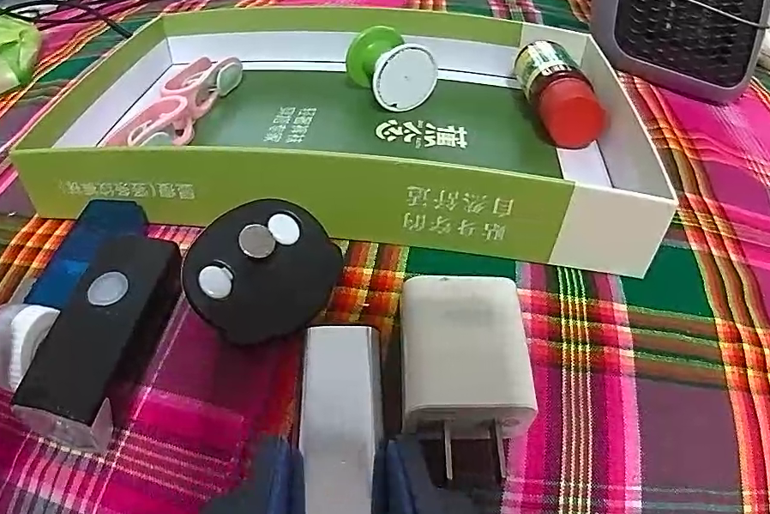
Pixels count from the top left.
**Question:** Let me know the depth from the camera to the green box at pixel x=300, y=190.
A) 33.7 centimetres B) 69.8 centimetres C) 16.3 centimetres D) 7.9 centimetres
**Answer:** C

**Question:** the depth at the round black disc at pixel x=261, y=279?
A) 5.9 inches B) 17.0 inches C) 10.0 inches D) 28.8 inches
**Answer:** A

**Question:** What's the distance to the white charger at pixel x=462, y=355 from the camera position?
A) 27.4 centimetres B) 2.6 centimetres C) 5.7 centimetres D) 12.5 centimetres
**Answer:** D

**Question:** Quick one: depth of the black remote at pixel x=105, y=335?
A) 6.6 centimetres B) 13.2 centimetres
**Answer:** B

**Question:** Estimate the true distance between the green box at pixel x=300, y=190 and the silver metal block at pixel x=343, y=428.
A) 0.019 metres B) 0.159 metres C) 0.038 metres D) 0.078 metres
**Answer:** D

